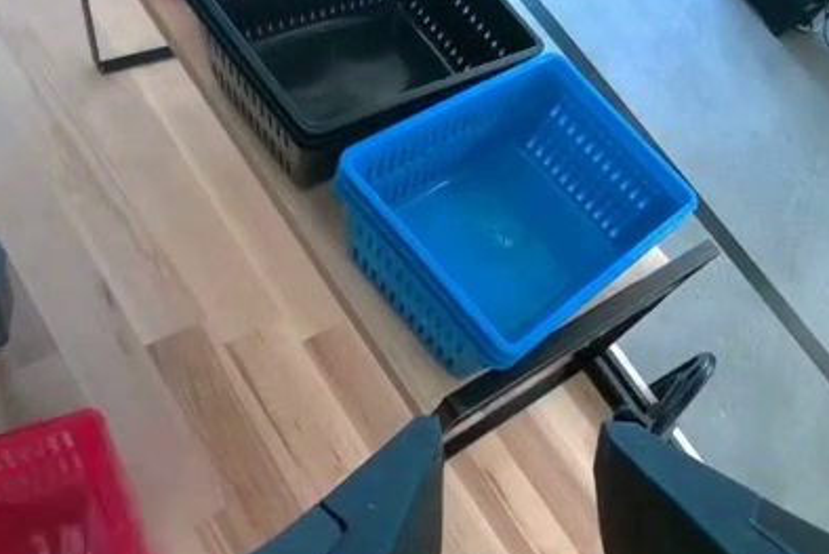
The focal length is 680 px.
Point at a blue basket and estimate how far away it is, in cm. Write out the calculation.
Pixel: (508, 230)
Opposite edges: (385, 298), (611, 104)
Size in pixels = √((611 − 385)² + (298 − 104)²) = 298 px
Physical size ≈ 15.7 cm
Distance = focal length × physical size ÷ size in pixels = 680 × 15.7 ÷ 298 = 35.8 cm
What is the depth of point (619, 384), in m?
0.538
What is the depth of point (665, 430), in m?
0.523
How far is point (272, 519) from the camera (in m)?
0.426
